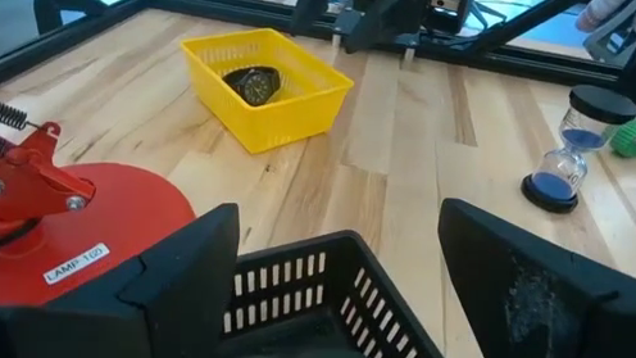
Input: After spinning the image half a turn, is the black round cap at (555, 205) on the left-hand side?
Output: yes
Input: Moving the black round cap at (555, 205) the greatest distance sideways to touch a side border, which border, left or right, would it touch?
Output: left
